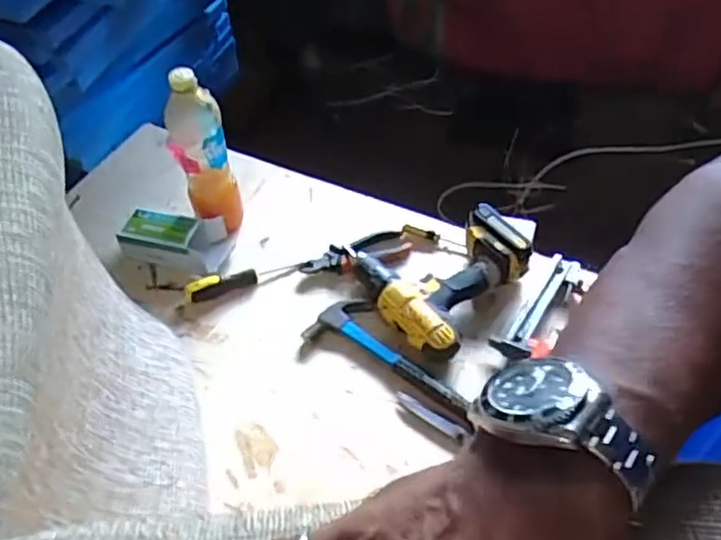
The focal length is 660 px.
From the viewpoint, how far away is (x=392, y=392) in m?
0.85

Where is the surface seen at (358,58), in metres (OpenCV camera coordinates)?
(-0.006, -0.587, 1.823)

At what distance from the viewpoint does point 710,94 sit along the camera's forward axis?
1636 millimetres

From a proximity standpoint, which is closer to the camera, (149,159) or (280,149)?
(149,159)

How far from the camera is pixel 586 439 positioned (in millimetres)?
223

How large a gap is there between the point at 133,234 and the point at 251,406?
328 mm

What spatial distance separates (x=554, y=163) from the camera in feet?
5.71

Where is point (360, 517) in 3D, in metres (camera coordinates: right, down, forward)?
(0.000, 0.094, 0.248)

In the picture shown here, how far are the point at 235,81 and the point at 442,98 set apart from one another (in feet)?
1.97

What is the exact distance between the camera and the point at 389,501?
24.9 cm

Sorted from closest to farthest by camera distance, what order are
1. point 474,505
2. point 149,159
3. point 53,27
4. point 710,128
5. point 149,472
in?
point 474,505 → point 149,472 → point 53,27 → point 149,159 → point 710,128

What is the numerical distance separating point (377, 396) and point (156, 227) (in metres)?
0.42

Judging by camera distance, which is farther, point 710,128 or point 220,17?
point 710,128

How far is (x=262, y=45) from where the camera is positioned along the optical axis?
1.62m

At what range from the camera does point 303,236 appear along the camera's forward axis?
1.02m

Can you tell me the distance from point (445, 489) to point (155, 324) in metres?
0.65

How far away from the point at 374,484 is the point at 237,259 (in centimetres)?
41.0

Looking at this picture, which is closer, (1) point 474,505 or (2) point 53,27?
(1) point 474,505

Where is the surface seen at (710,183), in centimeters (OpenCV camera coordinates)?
(16.8, -4.1, 31.6)

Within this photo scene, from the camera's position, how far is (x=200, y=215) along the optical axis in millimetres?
1010

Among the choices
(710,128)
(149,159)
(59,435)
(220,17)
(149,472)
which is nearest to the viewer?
(59,435)

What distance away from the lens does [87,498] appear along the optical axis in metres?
0.60

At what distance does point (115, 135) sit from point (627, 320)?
108.2 cm
